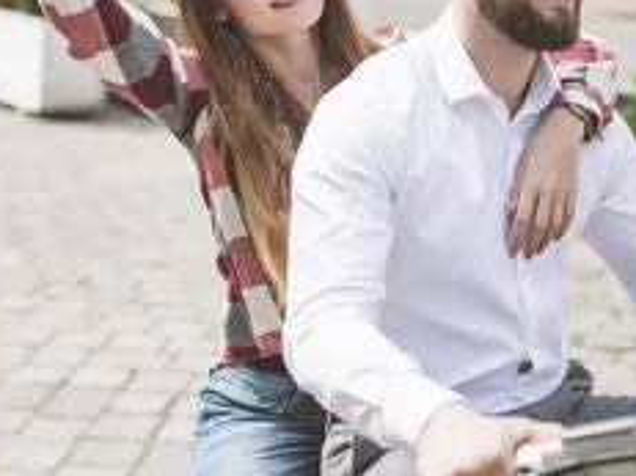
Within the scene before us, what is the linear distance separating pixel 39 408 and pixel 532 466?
3.46m

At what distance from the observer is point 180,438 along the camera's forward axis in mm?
4596

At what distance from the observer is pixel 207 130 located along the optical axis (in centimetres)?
277

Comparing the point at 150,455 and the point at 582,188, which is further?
the point at 150,455

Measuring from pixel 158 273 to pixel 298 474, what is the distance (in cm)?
402

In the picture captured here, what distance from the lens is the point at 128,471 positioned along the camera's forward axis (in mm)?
4355

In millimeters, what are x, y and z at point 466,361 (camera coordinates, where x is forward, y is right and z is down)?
(2264, 232, 193)

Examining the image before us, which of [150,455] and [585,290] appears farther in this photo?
[585,290]

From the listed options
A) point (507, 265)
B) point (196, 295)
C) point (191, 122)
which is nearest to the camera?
point (507, 265)

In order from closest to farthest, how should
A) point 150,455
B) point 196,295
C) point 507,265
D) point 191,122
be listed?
point 507,265, point 191,122, point 150,455, point 196,295

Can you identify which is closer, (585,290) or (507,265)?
(507,265)

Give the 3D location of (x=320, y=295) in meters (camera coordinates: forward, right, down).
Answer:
(2.09, 0.00, 0.08)

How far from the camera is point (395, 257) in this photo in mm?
2240

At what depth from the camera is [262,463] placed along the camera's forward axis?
244 centimetres

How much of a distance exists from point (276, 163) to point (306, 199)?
49 cm

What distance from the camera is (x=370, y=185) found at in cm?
216

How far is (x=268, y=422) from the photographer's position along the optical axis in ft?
8.38

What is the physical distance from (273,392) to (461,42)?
73cm

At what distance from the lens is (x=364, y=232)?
2119mm

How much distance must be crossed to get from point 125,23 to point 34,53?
764 cm

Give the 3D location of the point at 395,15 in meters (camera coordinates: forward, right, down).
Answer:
(15.46, 0.83, -2.39)

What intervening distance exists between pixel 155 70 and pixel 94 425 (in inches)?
83.8

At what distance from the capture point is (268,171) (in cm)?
265
